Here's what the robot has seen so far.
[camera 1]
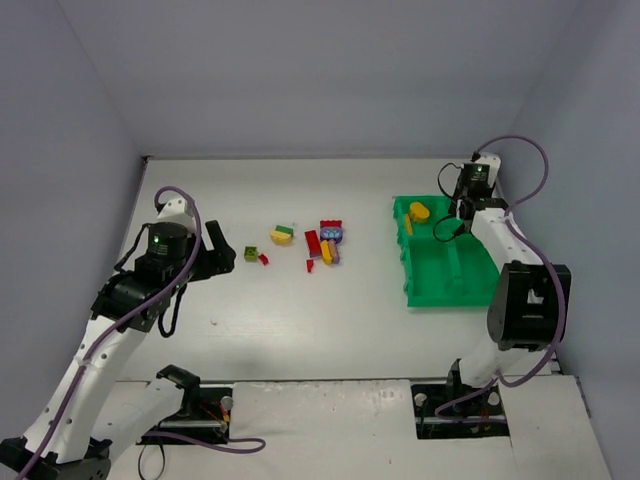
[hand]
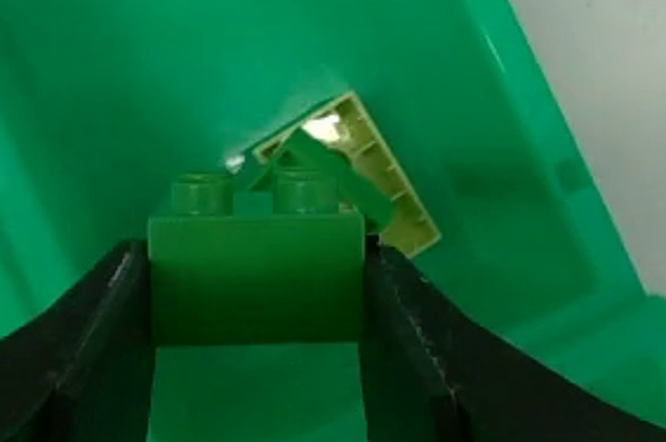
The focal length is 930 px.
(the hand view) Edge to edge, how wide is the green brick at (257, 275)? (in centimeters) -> 3.2
